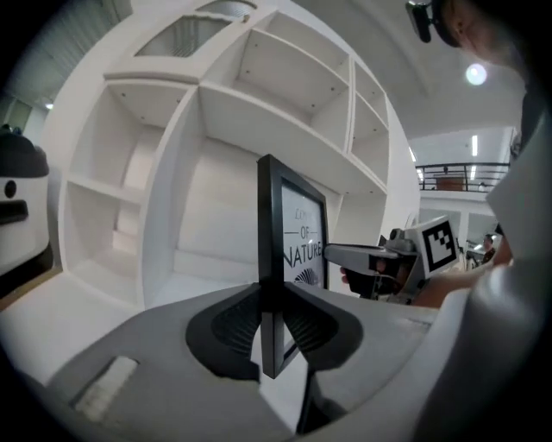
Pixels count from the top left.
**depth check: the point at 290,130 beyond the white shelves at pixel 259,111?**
yep

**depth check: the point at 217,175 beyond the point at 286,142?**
yep

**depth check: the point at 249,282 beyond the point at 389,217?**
nope

